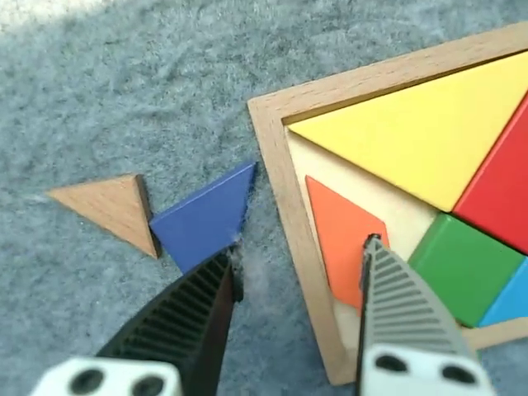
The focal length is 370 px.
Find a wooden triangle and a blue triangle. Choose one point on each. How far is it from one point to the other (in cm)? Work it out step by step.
Wooden triangle: at (111, 210), depth ≈ 13.8 cm
Blue triangle: at (207, 218), depth ≈ 13.8 cm
Offset in the image plane ≈ 3.5 cm
Depth offset = 13.8 - 13.8 = 0.0 cm
Straight-line distance = sqrt(offset in the image plane^2 + depth offset^2) = sqrt(3.5^2 + 0.0^2) = 3.5 cm
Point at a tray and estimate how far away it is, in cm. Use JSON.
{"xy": [268, 157], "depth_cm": 13.4}
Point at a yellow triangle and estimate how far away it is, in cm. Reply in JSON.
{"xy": [421, 136], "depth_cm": 13.3}
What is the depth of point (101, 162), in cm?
14.3
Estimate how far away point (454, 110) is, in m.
0.132
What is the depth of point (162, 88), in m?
0.138
